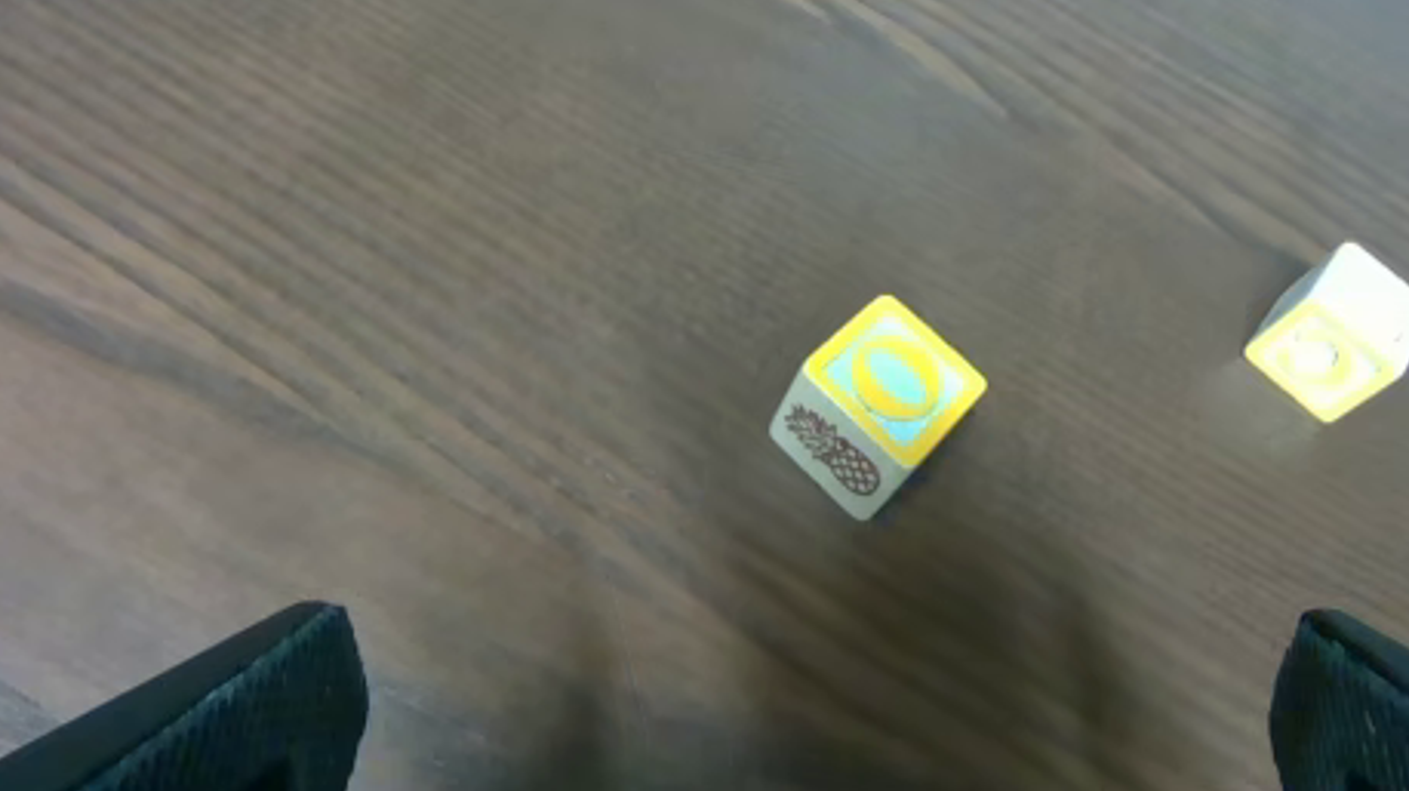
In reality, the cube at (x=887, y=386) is 40 mm wide.
